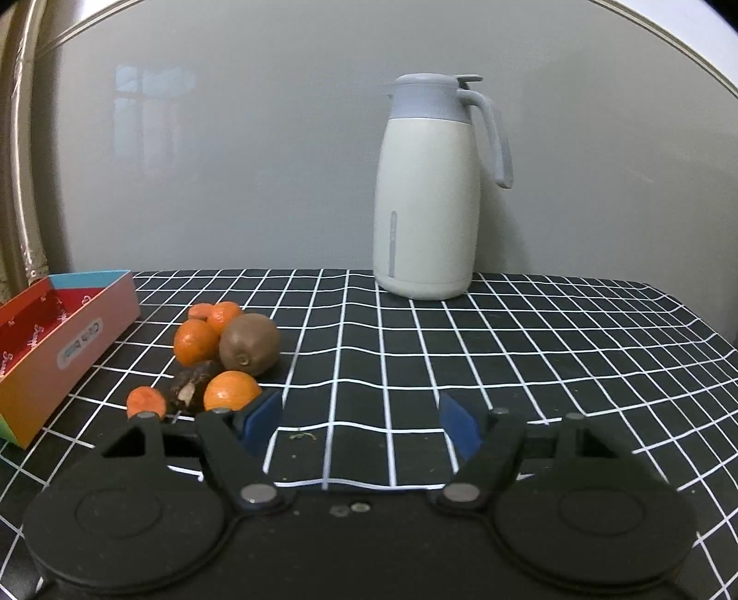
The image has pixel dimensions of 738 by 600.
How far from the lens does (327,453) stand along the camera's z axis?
196mm

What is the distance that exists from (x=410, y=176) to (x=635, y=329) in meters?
0.348

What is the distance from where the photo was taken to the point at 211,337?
0.269 metres

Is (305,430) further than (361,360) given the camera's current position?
No

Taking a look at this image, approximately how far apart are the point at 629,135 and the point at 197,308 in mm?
717

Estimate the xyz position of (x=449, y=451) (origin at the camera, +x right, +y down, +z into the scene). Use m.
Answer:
(0.056, 0.089, 0.203)

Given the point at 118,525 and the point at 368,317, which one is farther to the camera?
the point at 368,317

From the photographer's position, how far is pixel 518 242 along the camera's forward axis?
505mm

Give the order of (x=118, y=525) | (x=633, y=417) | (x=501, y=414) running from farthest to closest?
(x=633, y=417), (x=501, y=414), (x=118, y=525)

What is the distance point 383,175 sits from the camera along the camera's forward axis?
1.244 feet

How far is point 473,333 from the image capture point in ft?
1.114

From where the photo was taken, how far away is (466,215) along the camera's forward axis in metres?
0.371

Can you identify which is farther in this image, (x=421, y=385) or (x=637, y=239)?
(x=637, y=239)

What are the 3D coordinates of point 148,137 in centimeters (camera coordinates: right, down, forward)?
(-36.5, -29.9, 44.7)

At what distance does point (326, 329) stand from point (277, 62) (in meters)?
0.406

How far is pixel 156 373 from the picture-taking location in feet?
0.868

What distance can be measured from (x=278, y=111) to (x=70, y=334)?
0.407m

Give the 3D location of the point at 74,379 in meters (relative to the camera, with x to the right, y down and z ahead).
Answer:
(-0.265, 0.062, 0.229)

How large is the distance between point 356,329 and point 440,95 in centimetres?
27.0

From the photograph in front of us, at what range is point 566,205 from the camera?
1.551ft

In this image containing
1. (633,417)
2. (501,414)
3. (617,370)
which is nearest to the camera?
(501,414)

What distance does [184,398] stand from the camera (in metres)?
0.208

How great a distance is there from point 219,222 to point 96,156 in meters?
0.316
